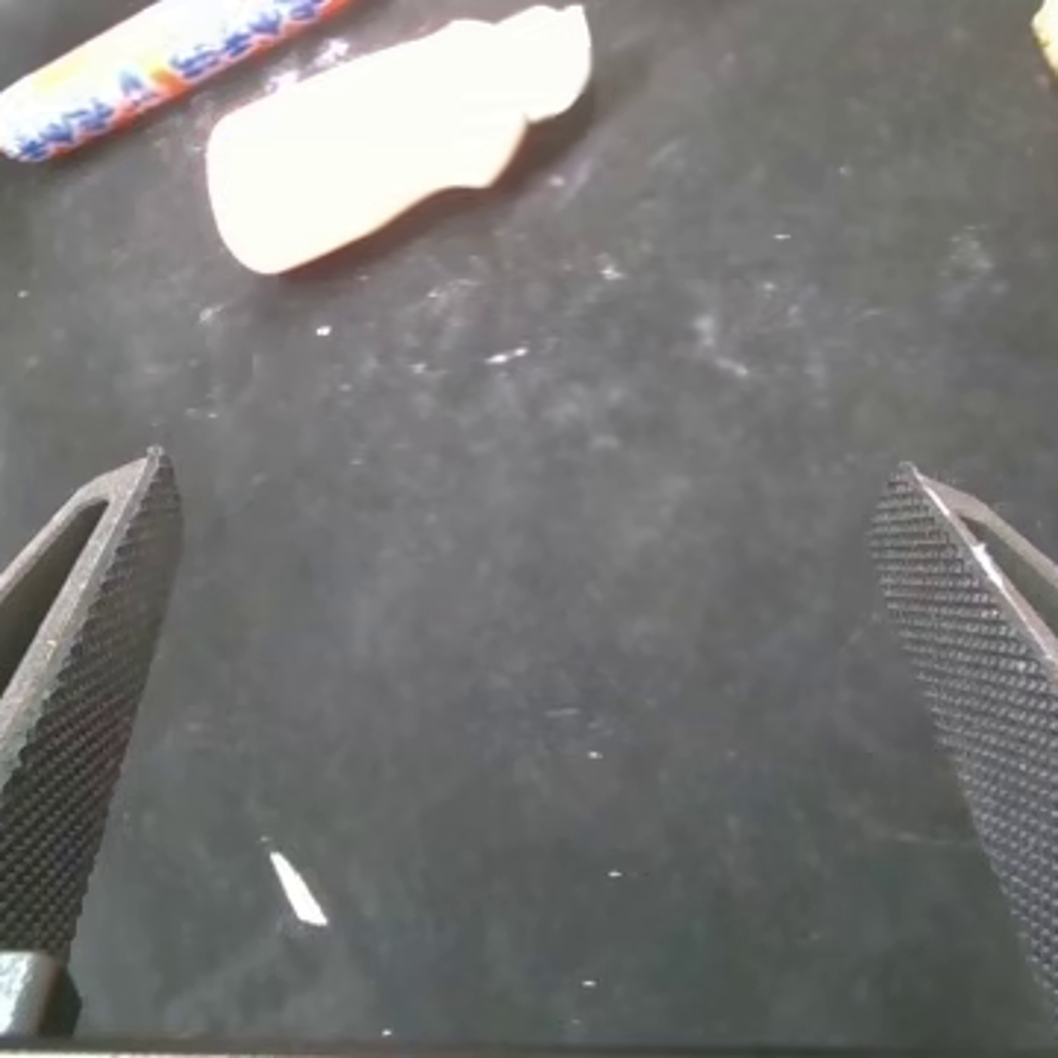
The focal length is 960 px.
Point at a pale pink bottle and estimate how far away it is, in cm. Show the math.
Pixel: (374, 133)
Opposite edges: (212, 211), (590, 49)
Apparent size = sqrt((590 - 212)^2 + (211 - 49)^2) = 411 px
True size ≈ 12.1 cm
Distance = focal length * true size / apparent size = 960 * 12.1 / 411 = 28.3 cm
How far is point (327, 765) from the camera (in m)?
0.24
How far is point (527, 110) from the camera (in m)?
0.27
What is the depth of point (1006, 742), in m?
0.10
